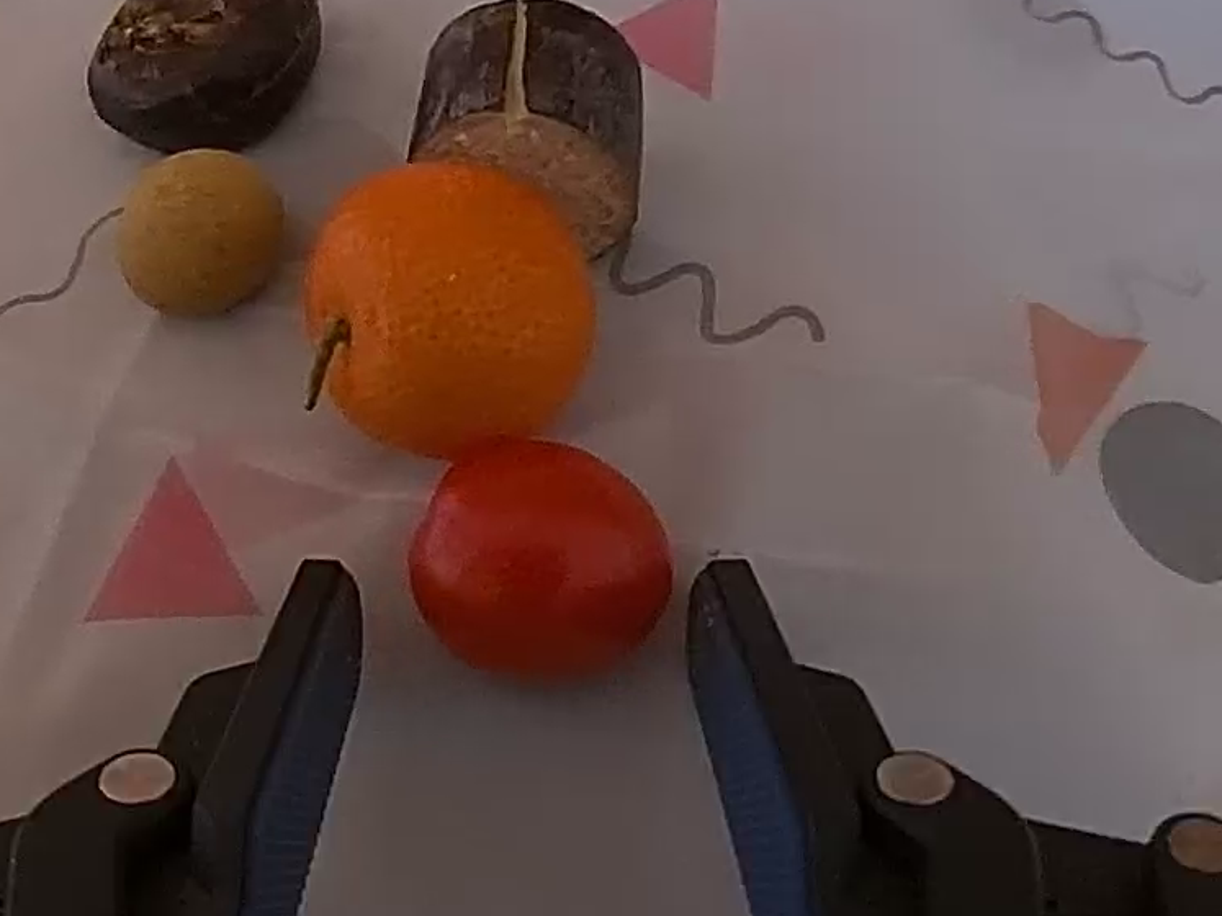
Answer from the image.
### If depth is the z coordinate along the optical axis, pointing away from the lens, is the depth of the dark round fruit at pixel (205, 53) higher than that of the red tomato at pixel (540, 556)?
Yes.

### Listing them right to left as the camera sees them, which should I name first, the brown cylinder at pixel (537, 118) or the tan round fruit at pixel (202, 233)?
The brown cylinder.

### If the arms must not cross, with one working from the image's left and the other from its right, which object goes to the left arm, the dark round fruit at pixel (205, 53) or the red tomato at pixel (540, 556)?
The dark round fruit.

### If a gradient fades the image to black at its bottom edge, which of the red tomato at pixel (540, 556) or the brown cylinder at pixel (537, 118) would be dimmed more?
The red tomato.

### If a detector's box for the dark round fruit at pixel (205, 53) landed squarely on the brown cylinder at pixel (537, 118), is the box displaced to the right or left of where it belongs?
Right.

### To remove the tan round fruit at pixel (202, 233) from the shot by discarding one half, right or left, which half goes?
Left.

